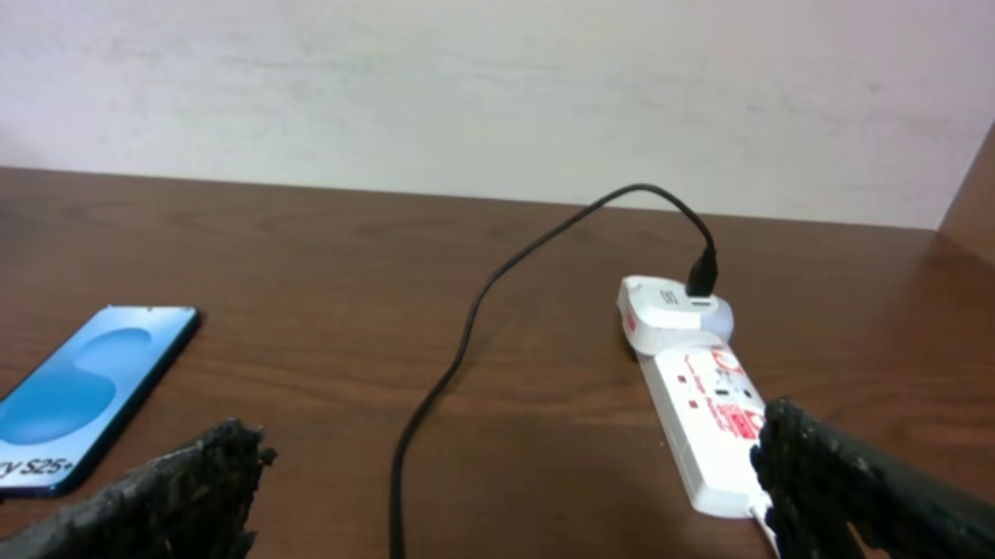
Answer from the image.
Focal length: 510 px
- how far do the fingers have to go forward to get to the phone
A rough figure will do.
- About 161 mm.
- State whether the phone appears left or right of the gripper.
- Left.
